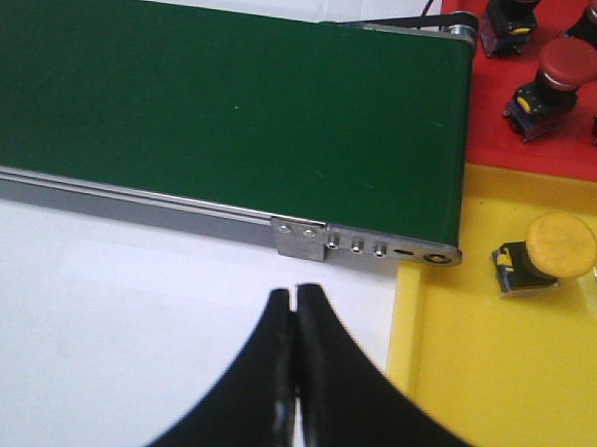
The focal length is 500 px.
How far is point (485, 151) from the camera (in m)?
0.357
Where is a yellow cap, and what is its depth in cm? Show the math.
Position in the image: (560, 244)
Opposite edges: (562, 213), (562, 276)
Apparent size = 276 − 213 = 63 px
Physical size ≈ 3.6 cm
Depth = focal length × physical size / apparent size = 500 × 3.6 / 63 = 28.6 cm
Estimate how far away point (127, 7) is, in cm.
37.4
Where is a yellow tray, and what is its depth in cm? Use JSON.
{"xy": [522, 370], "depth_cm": 32.6}
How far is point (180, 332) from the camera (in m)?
0.349
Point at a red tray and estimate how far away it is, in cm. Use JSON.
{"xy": [565, 153], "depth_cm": 38.5}
